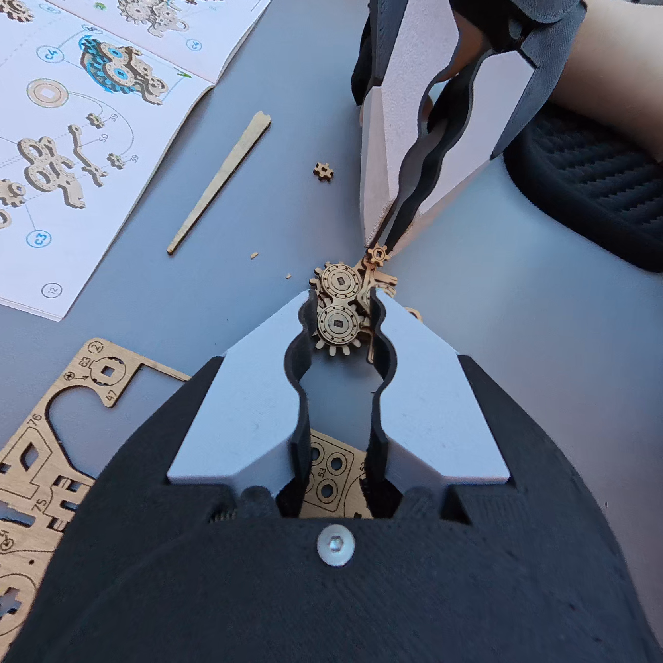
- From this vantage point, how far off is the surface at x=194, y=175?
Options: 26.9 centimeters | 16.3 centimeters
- 16.3 centimeters
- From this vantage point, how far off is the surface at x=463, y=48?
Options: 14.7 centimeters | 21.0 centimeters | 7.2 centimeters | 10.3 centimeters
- 14.7 centimeters
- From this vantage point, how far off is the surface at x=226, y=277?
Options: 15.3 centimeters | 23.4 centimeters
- 15.3 centimeters
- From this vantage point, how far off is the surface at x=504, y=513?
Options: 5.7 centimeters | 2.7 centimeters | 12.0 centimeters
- 5.7 centimeters
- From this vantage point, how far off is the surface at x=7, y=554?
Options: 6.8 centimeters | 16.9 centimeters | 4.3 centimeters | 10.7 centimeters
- 10.7 centimeters
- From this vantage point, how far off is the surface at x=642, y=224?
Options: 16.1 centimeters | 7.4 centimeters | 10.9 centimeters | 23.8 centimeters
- 23.8 centimeters
